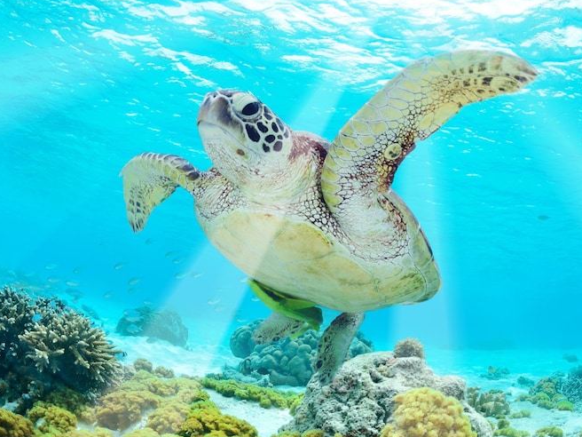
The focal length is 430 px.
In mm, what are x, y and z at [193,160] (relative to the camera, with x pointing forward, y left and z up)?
(24107, 5560, 3297)

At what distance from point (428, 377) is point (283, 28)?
1195cm

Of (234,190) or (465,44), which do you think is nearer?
(234,190)

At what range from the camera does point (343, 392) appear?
369cm

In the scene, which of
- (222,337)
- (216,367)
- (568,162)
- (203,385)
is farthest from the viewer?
(222,337)

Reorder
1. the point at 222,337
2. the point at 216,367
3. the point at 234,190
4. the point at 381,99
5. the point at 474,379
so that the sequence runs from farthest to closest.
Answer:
1. the point at 222,337
2. the point at 474,379
3. the point at 216,367
4. the point at 234,190
5. the point at 381,99

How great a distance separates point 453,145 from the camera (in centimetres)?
1896

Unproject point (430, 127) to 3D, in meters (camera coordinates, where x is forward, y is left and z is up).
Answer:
(3.02, -0.96, 0.63)

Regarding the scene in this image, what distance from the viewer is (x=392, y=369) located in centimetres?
404

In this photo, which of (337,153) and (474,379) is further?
(474,379)

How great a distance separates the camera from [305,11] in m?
12.4

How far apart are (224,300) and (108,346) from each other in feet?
26.1

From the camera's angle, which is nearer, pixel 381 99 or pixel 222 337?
pixel 381 99

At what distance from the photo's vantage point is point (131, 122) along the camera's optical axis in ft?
69.7

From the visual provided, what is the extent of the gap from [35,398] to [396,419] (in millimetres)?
3529

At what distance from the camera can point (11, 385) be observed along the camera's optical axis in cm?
434

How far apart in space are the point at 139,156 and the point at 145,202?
956 millimetres

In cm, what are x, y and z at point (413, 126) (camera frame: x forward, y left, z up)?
(297, -83, 62)

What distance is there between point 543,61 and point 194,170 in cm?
1338

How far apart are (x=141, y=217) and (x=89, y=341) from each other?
5.10 ft

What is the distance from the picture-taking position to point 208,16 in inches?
512

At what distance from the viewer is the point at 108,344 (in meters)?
4.98

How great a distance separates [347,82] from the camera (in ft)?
50.8
